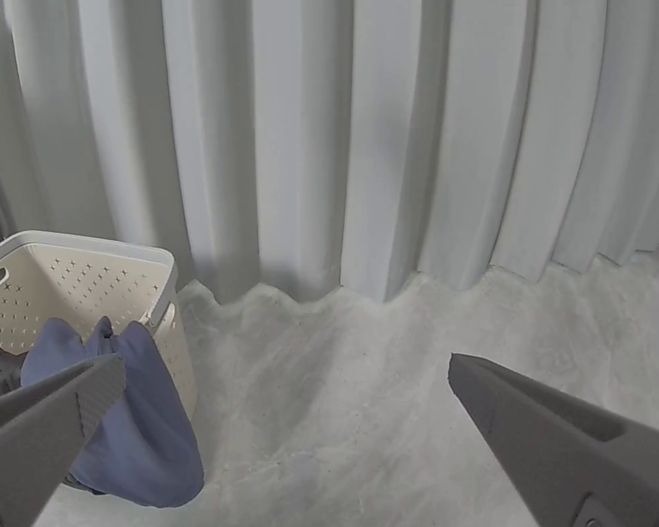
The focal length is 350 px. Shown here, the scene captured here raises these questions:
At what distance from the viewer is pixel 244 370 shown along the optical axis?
77.4 centimetres

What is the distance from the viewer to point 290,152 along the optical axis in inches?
27.48

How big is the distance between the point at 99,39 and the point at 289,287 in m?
0.726

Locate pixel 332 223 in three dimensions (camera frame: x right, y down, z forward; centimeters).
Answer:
(0.8, -9.2, 81.8)

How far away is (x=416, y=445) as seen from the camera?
0.660 metres

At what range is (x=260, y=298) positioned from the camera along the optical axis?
3.150ft

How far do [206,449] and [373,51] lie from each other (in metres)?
0.834

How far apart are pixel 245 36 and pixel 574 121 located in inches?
31.15

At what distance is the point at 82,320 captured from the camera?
66.2cm

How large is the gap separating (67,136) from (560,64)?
3.834 feet

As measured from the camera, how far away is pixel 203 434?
0.641 m

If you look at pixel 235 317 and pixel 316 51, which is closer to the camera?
pixel 316 51

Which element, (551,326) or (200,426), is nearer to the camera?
(200,426)

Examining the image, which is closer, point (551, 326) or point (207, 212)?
point (207, 212)

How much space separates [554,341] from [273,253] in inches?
29.84

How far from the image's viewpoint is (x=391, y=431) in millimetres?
682

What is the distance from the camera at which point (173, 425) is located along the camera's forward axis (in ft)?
1.329

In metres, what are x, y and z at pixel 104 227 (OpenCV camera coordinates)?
(-0.582, -0.074, 0.800)

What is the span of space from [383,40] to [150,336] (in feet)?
2.114

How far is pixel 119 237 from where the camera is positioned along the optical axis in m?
0.823

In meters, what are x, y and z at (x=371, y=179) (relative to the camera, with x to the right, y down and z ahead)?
(0.095, -0.185, 0.768)
